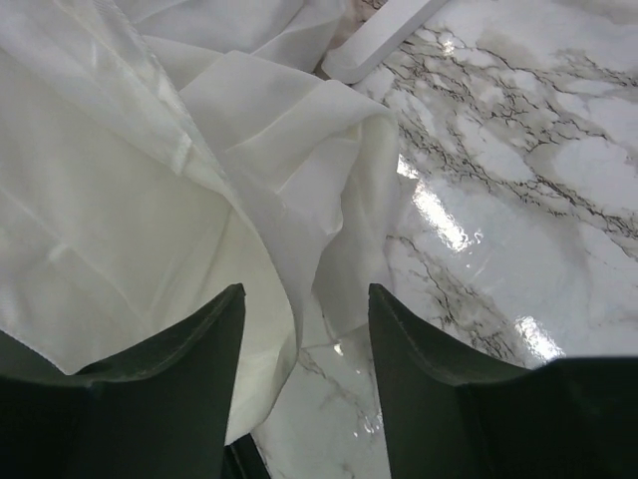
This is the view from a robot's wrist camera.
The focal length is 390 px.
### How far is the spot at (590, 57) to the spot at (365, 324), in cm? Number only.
26.6

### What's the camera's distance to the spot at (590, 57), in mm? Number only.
292

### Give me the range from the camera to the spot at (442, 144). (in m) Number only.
0.318

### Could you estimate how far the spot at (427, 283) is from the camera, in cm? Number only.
30.0

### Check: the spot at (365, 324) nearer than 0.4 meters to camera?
Yep

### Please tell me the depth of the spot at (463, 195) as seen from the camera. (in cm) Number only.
30.4

